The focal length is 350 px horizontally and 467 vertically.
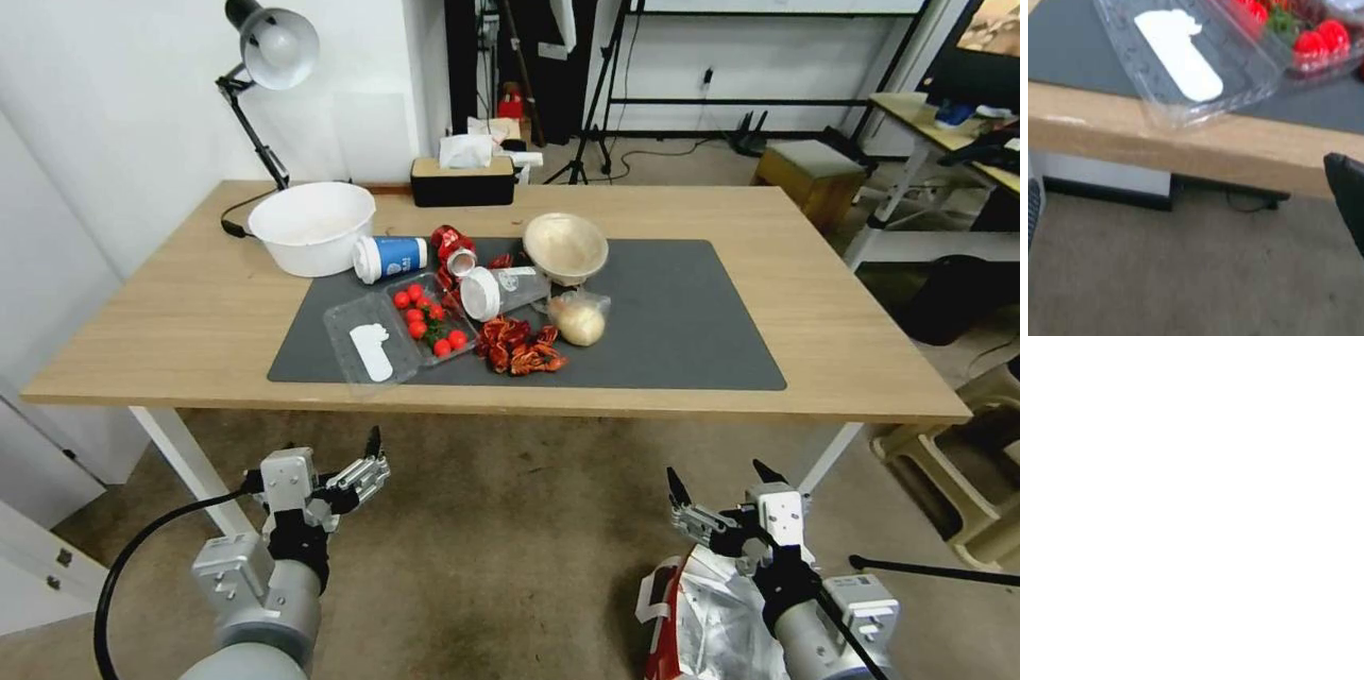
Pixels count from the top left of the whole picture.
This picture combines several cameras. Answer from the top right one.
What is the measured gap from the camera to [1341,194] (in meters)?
0.115

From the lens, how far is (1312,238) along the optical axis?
3.954 feet

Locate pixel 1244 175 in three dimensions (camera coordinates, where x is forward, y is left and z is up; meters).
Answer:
(0.230, -0.031, -0.004)

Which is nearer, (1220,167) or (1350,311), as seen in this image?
(1220,167)

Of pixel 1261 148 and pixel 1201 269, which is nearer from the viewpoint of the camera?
pixel 1261 148

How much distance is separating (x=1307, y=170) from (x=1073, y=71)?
17.4 cm

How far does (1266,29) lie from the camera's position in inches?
10.69

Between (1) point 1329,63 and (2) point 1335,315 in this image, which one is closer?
(1) point 1329,63

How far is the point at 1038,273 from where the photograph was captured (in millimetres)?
936

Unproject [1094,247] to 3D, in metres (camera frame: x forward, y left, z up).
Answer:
(1.022, 0.306, -0.185)

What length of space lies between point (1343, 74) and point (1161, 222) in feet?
2.916

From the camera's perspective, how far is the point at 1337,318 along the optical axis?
1.032 metres

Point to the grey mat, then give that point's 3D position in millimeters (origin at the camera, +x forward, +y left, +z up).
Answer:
[1074,37], at (285, 105, 84)

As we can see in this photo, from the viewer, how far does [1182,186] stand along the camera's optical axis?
4.109 feet

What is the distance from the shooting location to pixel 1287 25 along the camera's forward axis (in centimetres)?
31.6

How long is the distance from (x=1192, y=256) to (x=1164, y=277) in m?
0.107

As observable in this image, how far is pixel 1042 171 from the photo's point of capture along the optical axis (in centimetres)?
108.4

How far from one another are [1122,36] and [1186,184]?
0.921 meters
